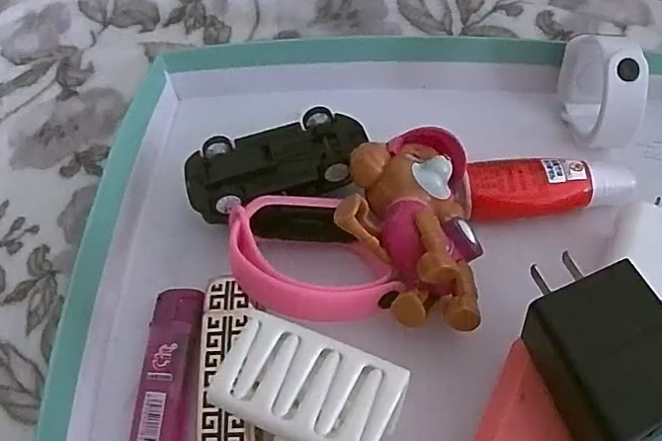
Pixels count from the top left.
Q: If sunlight bounced off a mirror at the black square plug adapter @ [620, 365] and landed on the white ribbed plastic hair clip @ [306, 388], which way in the frame would the reflected light travel, right or left?
A) right
B) left
A: B
Q: To close the gap between the white ribbed plastic hair clip and the red tube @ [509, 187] by moving only the white ribbed plastic hair clip, which way should the arm slide it in the image, right or left?
A) left
B) right
A: B
Q: To swap the places of the black square plug adapter and the brown toy dog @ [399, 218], which way in the image must the brown toy dog move, left or right?
A) left
B) right
A: B
Q: Could the gripper sweep through the whole right half of the photo and hit the red tube?
A) yes
B) no
A: A
